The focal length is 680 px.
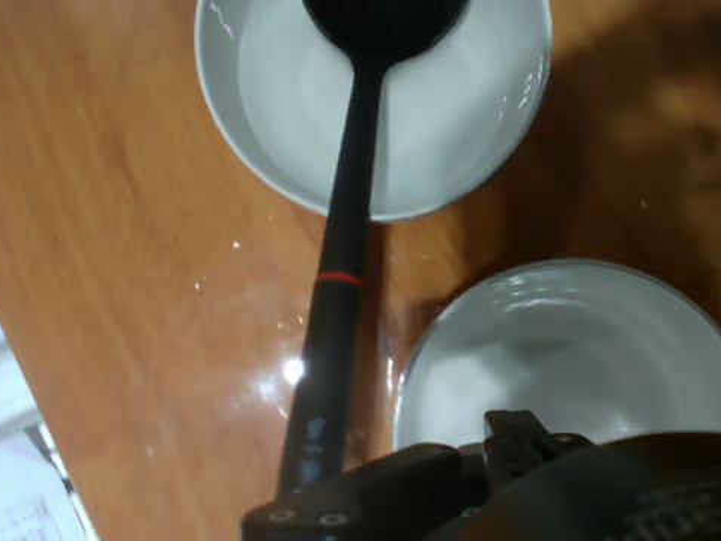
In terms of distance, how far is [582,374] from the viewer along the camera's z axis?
1.313ft

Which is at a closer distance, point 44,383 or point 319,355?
point 319,355

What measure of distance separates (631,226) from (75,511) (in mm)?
381

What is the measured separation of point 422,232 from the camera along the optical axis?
1.378 ft

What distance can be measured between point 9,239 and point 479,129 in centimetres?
29.2

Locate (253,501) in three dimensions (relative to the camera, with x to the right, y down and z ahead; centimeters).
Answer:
(-6.5, 13.9, 41.5)

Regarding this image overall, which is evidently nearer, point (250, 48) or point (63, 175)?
point (250, 48)

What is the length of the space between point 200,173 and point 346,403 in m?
0.202

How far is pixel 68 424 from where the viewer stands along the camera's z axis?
0.422 metres

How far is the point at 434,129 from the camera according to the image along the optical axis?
15.89 inches

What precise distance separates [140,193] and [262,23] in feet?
0.415

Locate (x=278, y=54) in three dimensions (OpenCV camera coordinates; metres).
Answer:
(-0.048, -0.126, 0.401)

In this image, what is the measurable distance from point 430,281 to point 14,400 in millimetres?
262

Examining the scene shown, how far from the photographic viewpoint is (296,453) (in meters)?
0.273

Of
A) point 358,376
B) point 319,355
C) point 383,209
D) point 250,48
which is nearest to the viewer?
point 319,355

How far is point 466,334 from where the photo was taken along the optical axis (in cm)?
38.6

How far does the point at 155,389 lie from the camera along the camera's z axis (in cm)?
42.1

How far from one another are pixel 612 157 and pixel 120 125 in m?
0.305

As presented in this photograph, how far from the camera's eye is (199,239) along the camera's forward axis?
0.424 m

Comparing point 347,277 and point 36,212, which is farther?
point 36,212

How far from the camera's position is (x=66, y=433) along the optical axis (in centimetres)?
42.2

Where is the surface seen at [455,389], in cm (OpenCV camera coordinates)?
(5.6, 7.1, 39.8)

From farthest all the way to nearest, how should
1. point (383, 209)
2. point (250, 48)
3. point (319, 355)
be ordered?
point (250, 48) → point (383, 209) → point (319, 355)
